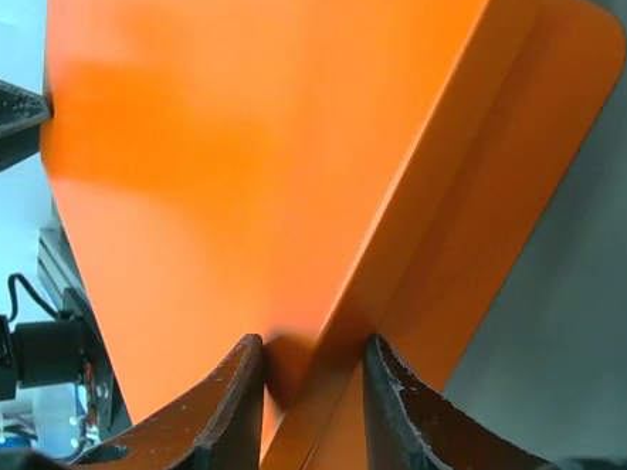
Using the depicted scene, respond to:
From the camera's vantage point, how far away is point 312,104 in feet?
0.436

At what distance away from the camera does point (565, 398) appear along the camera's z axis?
150mm

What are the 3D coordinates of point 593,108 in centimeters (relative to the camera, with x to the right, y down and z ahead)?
(7.1, -3.2, 14.1)

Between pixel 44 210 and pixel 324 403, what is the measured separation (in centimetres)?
76.7

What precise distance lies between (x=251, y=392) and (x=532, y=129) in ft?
0.293

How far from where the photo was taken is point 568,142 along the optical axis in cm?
14.3

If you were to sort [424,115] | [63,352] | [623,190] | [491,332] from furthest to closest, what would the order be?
[63,352], [491,332], [623,190], [424,115]

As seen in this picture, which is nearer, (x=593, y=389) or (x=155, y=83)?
(x=593, y=389)

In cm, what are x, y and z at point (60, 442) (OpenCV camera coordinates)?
(-32.1, 26.2, 69.3)

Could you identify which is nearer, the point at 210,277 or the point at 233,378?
the point at 233,378

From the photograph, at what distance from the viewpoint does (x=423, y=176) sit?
111 millimetres

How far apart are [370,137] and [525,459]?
70mm

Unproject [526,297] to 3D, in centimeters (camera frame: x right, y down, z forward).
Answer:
(6.3, 1.8, 16.1)

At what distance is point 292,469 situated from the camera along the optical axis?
5.89 inches

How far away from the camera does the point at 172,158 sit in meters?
0.200

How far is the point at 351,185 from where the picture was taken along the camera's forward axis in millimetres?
120

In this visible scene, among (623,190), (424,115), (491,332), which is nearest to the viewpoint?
(424,115)

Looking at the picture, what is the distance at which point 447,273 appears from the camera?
0.478 feet

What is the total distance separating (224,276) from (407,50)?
86mm

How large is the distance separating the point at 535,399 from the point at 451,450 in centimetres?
9.8

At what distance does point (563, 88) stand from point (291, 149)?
2.61 inches

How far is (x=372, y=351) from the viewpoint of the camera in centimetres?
12.5
